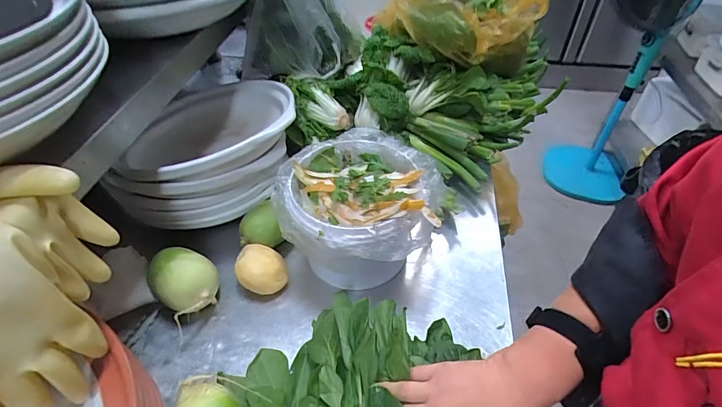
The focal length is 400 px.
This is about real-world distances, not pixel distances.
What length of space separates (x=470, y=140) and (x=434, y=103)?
12.3cm

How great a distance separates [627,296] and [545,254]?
1571mm

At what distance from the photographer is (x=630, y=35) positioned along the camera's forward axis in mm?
1774

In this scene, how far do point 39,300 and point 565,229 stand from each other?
6.505 ft

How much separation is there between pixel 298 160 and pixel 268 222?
0.116m

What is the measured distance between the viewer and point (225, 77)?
1017mm

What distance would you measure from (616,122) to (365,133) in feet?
6.642

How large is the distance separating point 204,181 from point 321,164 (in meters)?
0.177

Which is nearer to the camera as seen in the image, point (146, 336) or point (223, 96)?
point (146, 336)

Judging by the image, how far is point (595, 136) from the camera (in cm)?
231.2

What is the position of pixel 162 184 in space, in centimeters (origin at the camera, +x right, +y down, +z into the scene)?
(-28.9, -2.8, 58.1)

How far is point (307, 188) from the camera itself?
587 mm

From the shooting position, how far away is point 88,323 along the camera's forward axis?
380 mm

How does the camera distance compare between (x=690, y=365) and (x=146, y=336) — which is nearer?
(x=690, y=365)

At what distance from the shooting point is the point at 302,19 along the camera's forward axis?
69.3cm

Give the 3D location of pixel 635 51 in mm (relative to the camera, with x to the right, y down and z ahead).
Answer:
(1284, -708, 1868)

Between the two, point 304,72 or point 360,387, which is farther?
point 304,72

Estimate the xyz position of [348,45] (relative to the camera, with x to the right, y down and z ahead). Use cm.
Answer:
(-2.8, -34.0, 86.1)

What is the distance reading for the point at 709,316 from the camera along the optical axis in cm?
21.1

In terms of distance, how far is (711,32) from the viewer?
5.402 feet

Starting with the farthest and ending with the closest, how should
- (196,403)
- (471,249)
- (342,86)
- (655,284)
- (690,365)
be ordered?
1. (342,86)
2. (471,249)
3. (196,403)
4. (655,284)
5. (690,365)

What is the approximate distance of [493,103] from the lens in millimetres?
854

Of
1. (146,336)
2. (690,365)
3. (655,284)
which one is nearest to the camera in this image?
(690,365)
